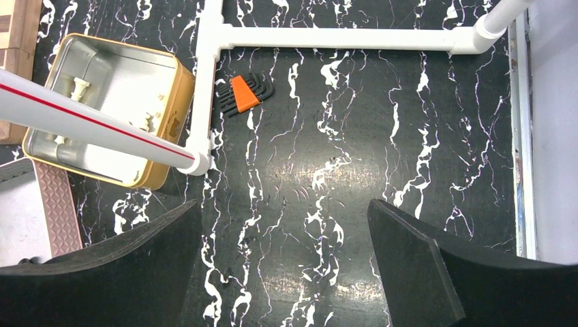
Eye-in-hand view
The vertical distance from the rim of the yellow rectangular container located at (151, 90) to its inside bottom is 5 centimeters.
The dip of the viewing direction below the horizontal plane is 79°.
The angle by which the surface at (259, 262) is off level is 0°.
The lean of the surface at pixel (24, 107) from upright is 6°.
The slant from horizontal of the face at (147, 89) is 2°.
